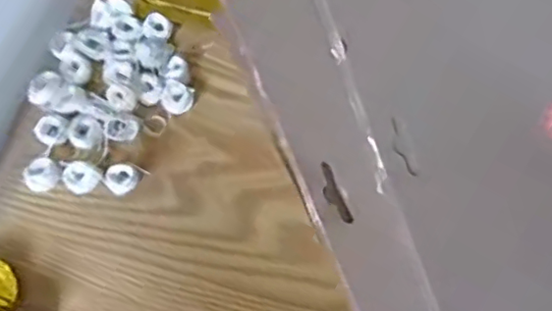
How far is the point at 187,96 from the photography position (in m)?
0.391

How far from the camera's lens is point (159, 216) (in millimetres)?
375

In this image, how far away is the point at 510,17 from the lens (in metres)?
0.293

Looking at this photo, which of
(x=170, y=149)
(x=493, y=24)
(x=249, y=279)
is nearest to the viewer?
(x=493, y=24)

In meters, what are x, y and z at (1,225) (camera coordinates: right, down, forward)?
(-0.171, 0.045, 0.381)

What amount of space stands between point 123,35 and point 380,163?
246mm

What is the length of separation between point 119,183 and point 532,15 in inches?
10.55

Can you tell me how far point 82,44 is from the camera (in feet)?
1.362

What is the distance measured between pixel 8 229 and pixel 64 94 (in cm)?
9.4

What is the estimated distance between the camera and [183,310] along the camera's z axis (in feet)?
1.155

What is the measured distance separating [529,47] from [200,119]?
21.1cm

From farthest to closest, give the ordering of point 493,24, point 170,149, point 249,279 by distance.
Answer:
1. point 170,149
2. point 249,279
3. point 493,24

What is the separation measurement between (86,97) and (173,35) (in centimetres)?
7.3

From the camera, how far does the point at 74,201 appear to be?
1.259 ft

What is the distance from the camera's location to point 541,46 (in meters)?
0.293

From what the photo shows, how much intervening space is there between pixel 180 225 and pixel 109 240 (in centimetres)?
4.5

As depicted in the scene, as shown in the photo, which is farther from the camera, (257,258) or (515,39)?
(257,258)

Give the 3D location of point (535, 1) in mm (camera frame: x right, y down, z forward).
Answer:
(141, -84, 296)

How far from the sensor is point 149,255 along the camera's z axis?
0.366 m

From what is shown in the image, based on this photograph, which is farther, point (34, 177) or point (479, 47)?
point (34, 177)

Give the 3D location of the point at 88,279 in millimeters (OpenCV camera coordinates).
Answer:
(-114, 77, 364)

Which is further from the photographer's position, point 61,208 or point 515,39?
point 61,208

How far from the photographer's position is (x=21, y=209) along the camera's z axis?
38.3cm
